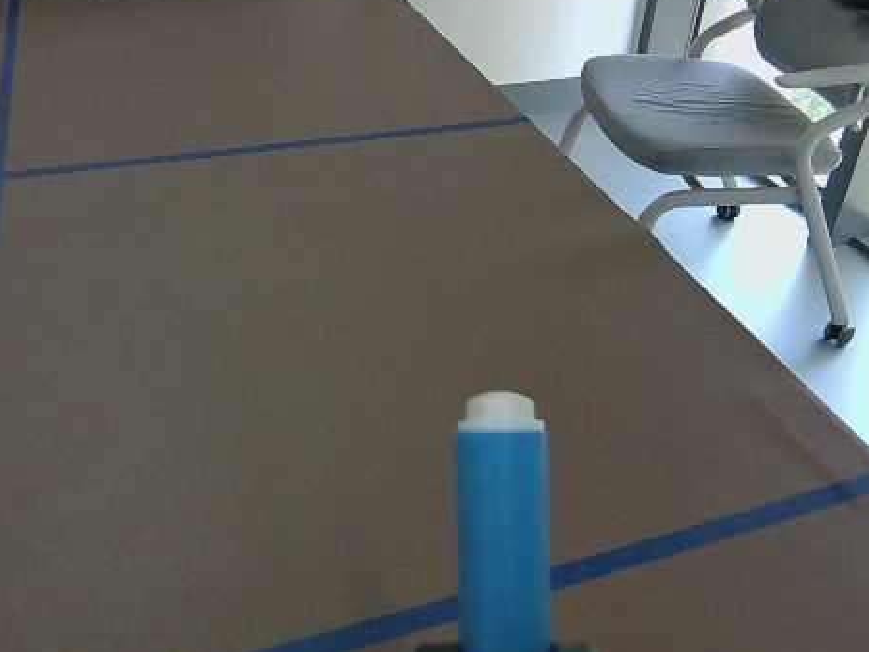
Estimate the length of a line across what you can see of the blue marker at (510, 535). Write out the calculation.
Actual size ≈ 1.5 cm
Opposite edges: (460, 536), (546, 535)
Size in the image = sqrt((546 - 460)^2 + (536 - 535)^2) = 86 px
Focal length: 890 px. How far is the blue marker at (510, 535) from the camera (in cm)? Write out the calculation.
Depth = focal length * actual size / size in the image = 890 * 1.5 / 86 = 15.5 cm
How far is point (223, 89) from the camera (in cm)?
74.7
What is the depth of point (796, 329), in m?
1.951
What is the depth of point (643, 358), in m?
0.478
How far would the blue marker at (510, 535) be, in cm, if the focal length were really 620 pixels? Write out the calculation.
Depth = focal length * actual size / size in the image = 620 * 1.5 / 86 = 10.8 cm
